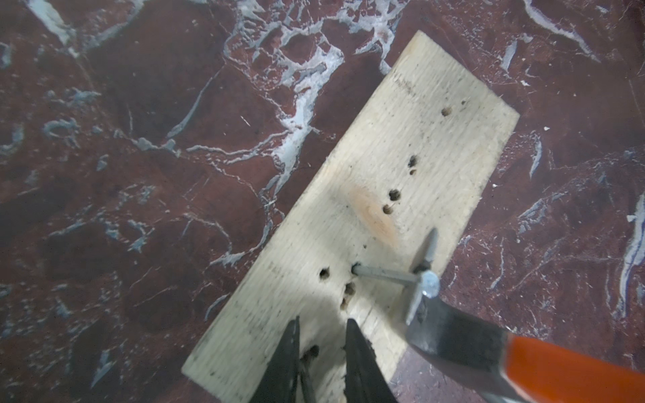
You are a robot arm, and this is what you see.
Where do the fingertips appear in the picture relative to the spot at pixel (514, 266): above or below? Below.
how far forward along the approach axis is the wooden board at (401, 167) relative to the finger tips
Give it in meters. Approximately 0.051 m.
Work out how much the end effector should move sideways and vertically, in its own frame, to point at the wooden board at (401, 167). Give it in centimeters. 4.2 cm to the right / 4.9 cm up.
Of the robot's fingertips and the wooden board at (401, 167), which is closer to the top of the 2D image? The wooden board at (401, 167).
